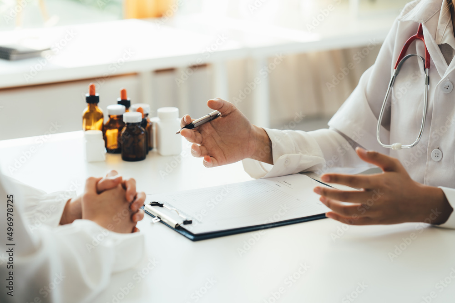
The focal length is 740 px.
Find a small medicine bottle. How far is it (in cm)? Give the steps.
Position in the image: (113, 128)
Edge pixels: (111, 153), (116, 104)
Span in the image = √((116 − 111)² + (153 − 104)²) = 49 px
Physical span ≈ 9.5 cm
Distance = focal length × physical span ÷ span in the image = 740 × 9.5 ÷ 49 = 143.5 cm
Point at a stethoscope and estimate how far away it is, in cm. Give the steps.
Position in the image: (392, 80)
Edge pixels: (395, 149), (421, 23)
Span in the image = √((421 − 395)² + (149 − 23)²) = 129 px
Physical span ≈ 22.8 cm
Distance = focal length × physical span ÷ span in the image = 740 × 22.8 ÷ 129 = 130.8 cm
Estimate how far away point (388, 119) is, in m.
1.417
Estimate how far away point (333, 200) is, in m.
1.090
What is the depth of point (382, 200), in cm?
107.6
